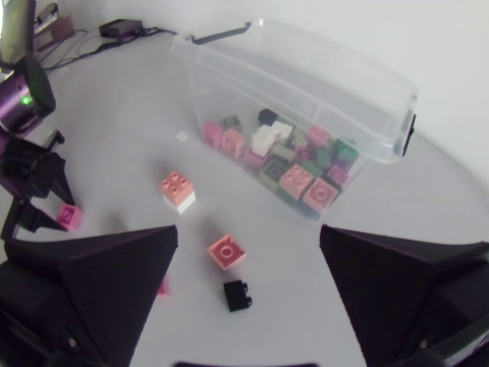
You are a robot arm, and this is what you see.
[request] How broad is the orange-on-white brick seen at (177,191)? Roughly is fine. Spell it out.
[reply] five centimetres
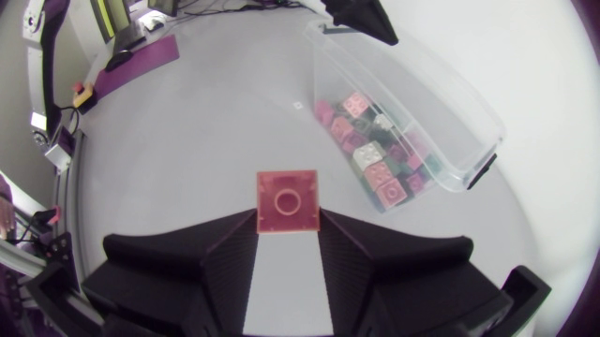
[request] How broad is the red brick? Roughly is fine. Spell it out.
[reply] three centimetres
